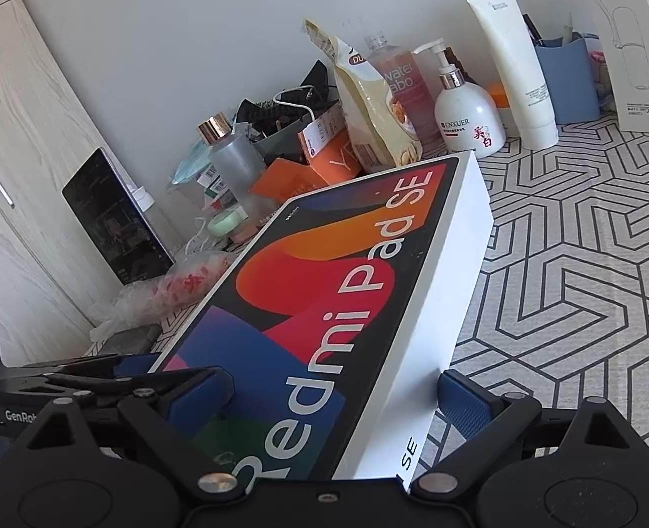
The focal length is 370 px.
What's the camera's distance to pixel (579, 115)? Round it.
34 cm
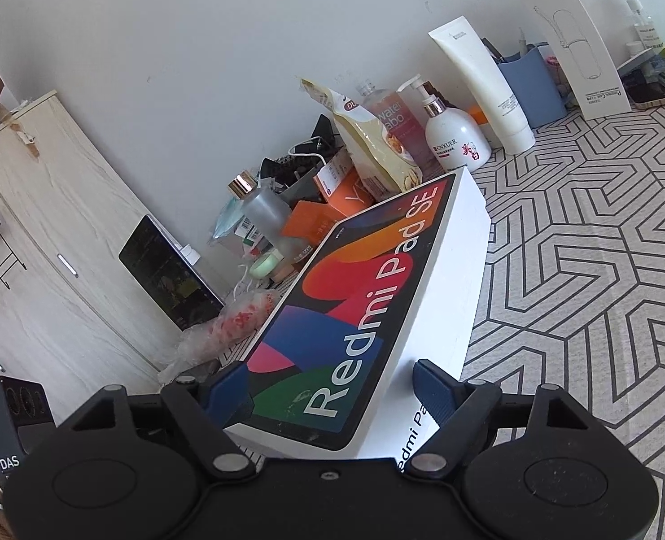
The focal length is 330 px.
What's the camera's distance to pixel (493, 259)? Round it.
26 cm
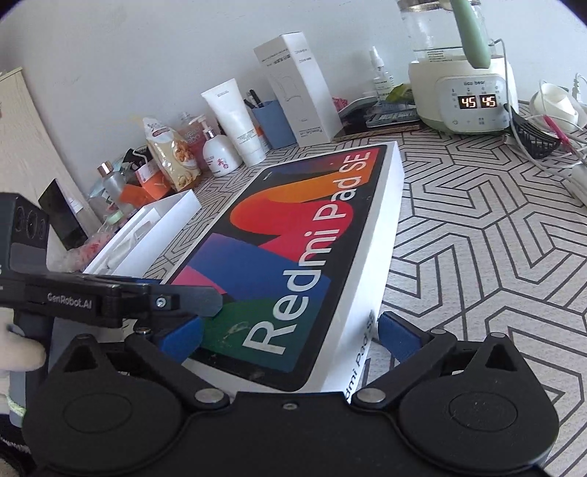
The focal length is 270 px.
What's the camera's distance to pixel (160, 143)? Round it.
49 cm
